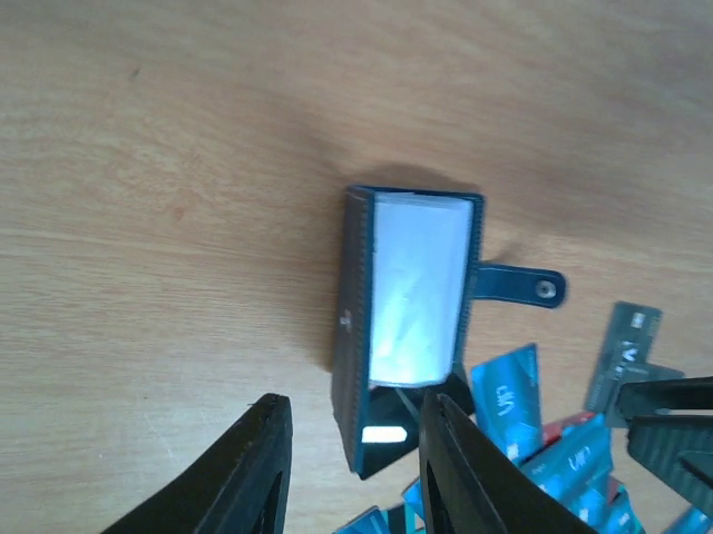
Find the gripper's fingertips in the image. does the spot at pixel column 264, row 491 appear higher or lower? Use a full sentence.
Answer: The spot at pixel column 264, row 491 is lower in the image.
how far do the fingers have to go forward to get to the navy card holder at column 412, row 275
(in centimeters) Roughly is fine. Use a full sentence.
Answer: The fingertips would draw level with the navy card holder at column 412, row 275 after a forward move of 12cm.
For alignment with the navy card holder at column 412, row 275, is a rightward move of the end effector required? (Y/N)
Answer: Y
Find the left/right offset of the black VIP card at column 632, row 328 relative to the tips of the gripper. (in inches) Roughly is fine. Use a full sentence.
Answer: Lining my fingers up with the black VIP card at column 632, row 328 takes a sideways move of 8in to the right.
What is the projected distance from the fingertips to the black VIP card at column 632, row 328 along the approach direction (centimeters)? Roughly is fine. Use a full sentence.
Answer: The approach-axis offset between the TCP and the black VIP card at column 632, row 328 is 20cm.
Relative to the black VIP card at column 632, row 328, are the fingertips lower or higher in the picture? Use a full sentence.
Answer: In the picture, the fingertips appear lower than the black VIP card at column 632, row 328.
